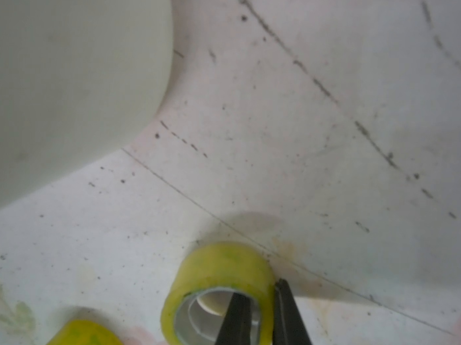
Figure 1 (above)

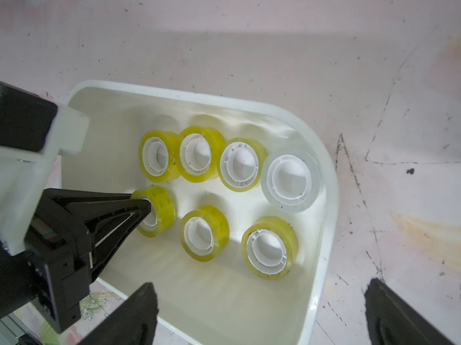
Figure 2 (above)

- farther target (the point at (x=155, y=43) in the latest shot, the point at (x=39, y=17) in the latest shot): the point at (x=39, y=17) in the latest shot
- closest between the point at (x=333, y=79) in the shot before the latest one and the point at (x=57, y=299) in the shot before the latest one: the point at (x=333, y=79) in the shot before the latest one
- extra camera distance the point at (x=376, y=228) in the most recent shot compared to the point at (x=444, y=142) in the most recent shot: 27 millimeters
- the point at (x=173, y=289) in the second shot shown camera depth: 209 millimeters
